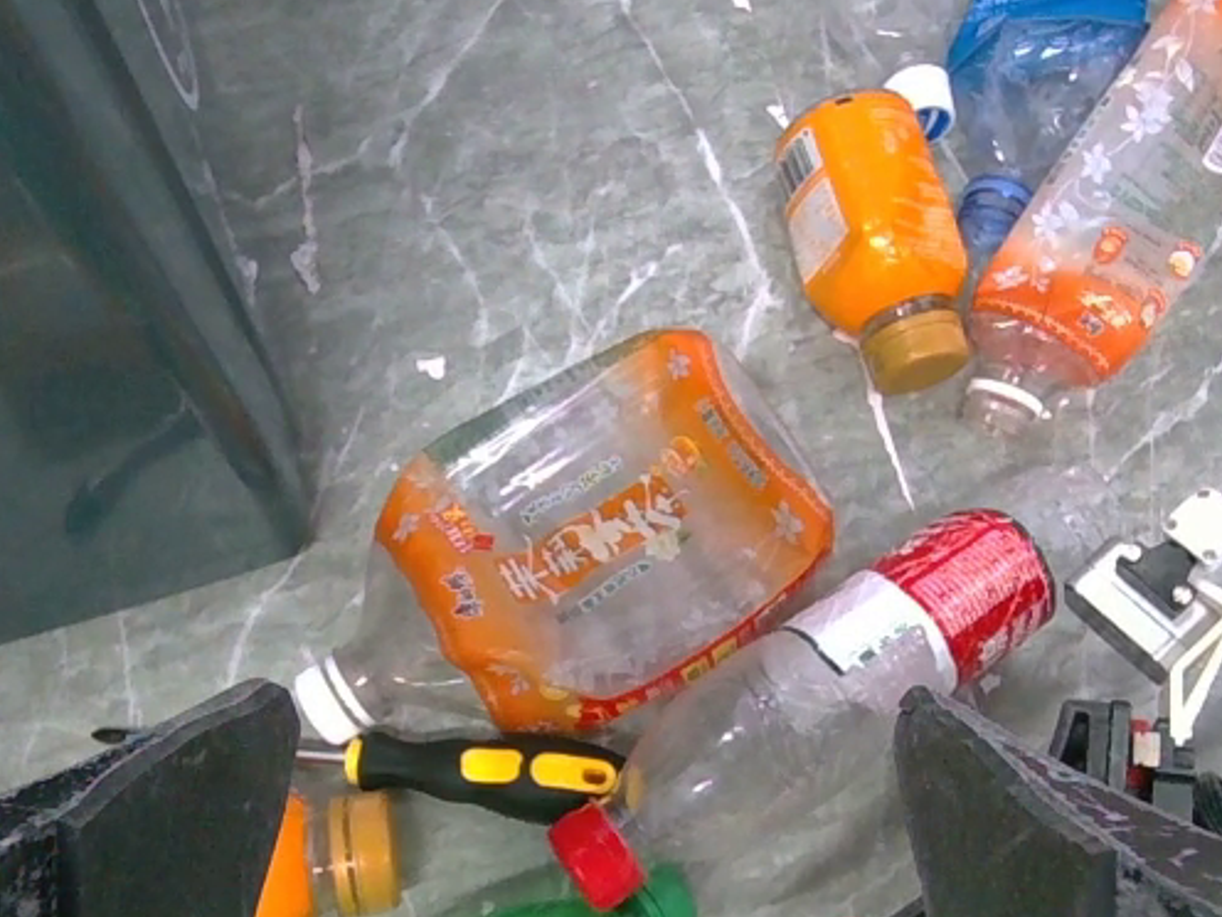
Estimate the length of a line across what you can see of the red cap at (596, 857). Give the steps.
True size: about 3.1 cm
Endpoints: (566, 817), (626, 898)
Apparent size = sqrt((626 - 566)^2 + (898 - 817)^2) = 101 px
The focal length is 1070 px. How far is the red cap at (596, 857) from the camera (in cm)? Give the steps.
Depth = focal length * true size / apparent size = 1070 * 3.1 / 101 = 32.8 cm
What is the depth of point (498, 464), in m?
0.384
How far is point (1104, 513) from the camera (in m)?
0.432
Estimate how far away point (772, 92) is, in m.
0.504
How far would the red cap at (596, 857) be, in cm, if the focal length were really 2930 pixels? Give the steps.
Depth = focal length * true size / apparent size = 2930 * 3.1 / 101 = 89.9 cm
